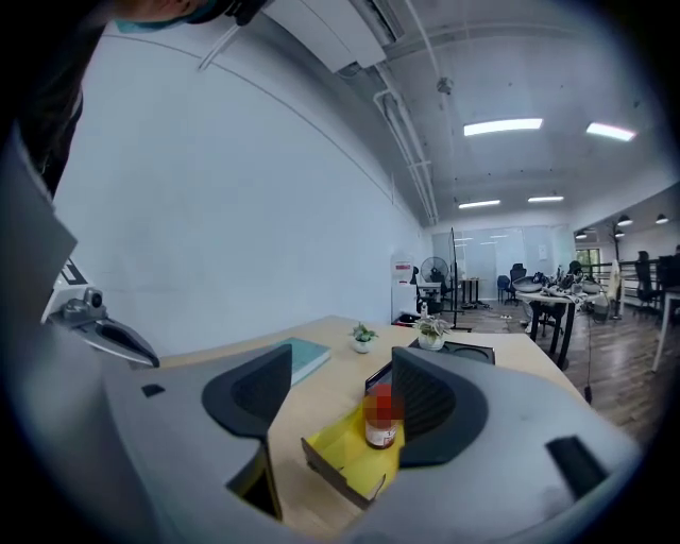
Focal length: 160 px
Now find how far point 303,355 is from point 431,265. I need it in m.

5.40 m

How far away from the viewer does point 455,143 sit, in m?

2.50 m

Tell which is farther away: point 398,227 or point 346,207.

point 398,227

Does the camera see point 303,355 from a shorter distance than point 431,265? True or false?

true

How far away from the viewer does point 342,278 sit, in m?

1.25 m

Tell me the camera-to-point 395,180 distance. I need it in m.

2.89 m

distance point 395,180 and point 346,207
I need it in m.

2.24 m

